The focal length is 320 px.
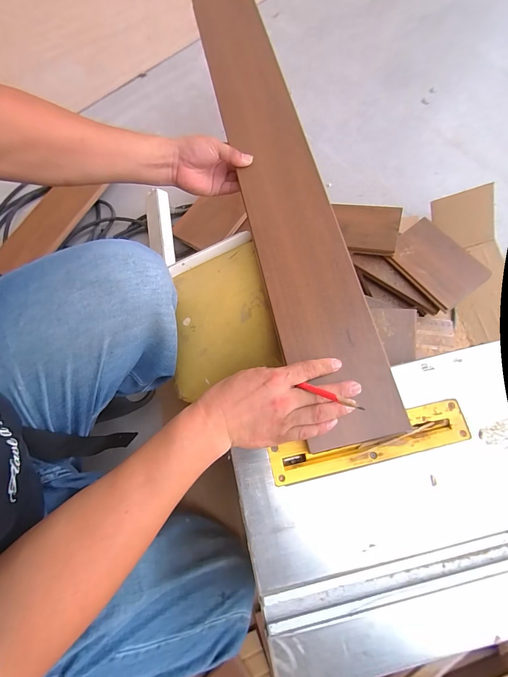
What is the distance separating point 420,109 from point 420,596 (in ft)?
3.874

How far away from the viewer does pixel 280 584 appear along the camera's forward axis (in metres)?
0.341

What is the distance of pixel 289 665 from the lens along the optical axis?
31.8 centimetres

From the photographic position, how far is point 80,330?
0.331 meters

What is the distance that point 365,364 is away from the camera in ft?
1.276

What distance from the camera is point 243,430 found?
1.120 feet

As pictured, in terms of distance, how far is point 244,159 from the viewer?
19.35 inches

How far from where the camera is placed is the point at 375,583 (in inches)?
13.43

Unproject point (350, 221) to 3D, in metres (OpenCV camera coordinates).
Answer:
(0.219, -0.266, 0.720)

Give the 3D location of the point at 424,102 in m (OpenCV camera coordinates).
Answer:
(0.515, -0.713, 0.954)

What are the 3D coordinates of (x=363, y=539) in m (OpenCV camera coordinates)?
(0.122, 0.224, 0.351)

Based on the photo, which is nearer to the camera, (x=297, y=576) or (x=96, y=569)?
(x=96, y=569)

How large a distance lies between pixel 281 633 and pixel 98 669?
226mm

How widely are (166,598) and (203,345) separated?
0.334 meters

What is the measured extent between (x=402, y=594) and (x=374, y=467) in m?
0.127

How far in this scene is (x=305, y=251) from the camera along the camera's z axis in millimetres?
447

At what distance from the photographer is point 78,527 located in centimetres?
26.6

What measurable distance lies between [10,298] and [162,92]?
3.264 ft

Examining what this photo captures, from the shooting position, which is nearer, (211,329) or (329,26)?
(211,329)

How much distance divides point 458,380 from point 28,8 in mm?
1181

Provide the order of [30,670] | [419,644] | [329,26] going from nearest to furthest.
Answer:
1. [30,670]
2. [419,644]
3. [329,26]

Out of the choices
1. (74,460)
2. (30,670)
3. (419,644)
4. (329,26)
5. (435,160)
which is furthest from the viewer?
(329,26)

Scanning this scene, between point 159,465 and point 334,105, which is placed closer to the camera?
point 159,465
